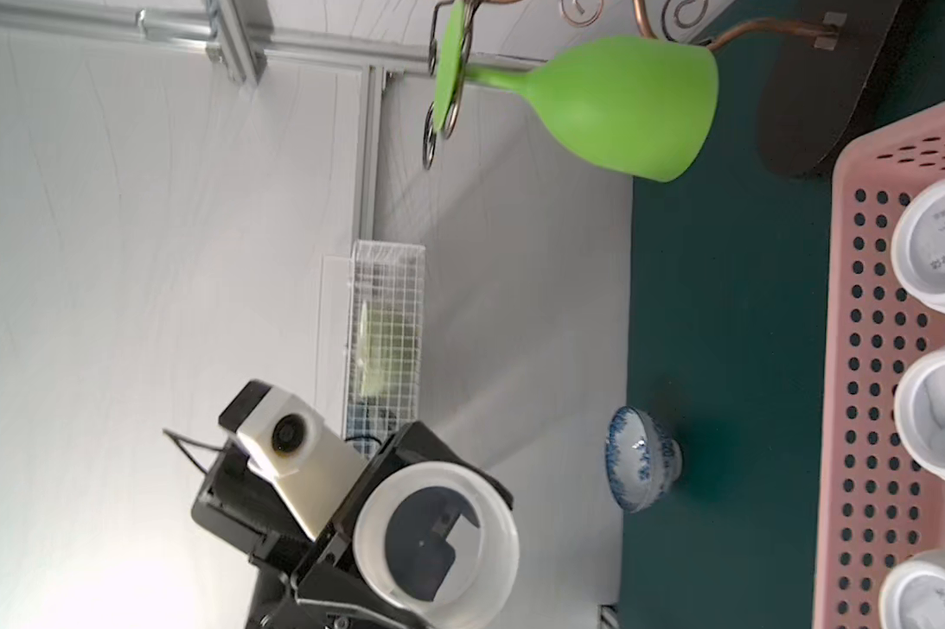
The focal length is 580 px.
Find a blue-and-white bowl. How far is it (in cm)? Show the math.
Location: (644, 455)
Edge pixels: (608, 433), (665, 491)
Apparent size = sqrt((665 - 608)^2 + (491 - 433)^2) = 81 px
Physical size: about 9.2 cm
Distance = focal length * physical size / apparent size = 580 * 9.2 / 81 = 65.9 cm
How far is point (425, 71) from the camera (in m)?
0.793
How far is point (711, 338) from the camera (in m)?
0.609
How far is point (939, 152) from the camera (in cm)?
33.7
